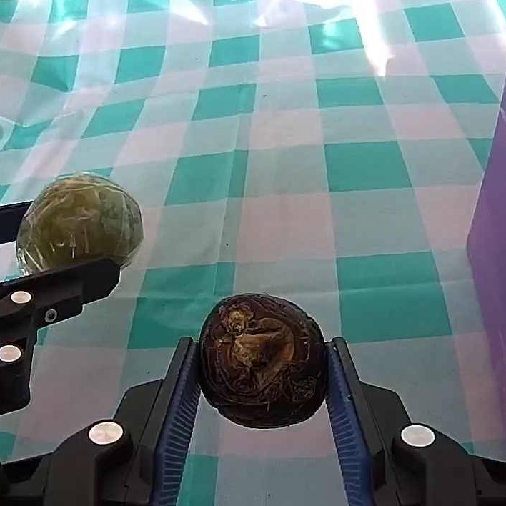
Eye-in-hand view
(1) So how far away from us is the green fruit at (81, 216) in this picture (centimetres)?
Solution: 16.8 cm
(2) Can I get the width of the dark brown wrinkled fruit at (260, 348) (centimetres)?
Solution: 3.3 cm
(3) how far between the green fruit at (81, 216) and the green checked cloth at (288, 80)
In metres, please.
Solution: 0.293 m
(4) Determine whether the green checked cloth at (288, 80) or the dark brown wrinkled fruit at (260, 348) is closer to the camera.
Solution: the dark brown wrinkled fruit
